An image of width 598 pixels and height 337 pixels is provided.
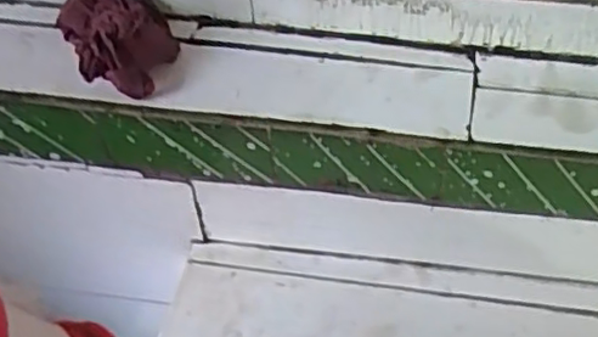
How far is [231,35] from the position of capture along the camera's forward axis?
64.7 centimetres

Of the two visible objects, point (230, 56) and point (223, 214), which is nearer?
point (230, 56)

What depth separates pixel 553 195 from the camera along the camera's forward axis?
2.061 feet

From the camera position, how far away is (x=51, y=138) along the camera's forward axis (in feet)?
2.210

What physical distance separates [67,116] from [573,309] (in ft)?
1.605

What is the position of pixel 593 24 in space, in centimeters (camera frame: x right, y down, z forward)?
(25.5, -12.4, 61.6)

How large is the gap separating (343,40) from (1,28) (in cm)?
29.1

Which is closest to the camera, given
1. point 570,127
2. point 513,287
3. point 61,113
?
point 570,127

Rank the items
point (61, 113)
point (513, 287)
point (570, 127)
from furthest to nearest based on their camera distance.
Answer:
point (513, 287) → point (61, 113) → point (570, 127)

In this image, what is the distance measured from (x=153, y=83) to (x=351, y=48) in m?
0.166

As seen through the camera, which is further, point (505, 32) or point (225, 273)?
point (225, 273)

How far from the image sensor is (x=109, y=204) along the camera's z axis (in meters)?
0.726

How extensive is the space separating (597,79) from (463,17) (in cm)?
13.2

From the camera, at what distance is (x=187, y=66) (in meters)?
0.630

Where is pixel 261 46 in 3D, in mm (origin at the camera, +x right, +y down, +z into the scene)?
(-31, -104, 644)

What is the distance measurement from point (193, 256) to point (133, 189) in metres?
0.093

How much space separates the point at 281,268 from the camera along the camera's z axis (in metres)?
0.739

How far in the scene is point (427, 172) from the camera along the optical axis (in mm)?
631

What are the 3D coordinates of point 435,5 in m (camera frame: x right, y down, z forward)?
(0.115, -0.138, 0.616)

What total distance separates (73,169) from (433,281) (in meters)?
0.353

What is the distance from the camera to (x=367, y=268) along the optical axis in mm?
743

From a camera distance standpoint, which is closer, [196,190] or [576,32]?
[576,32]

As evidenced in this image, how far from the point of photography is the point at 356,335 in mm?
690
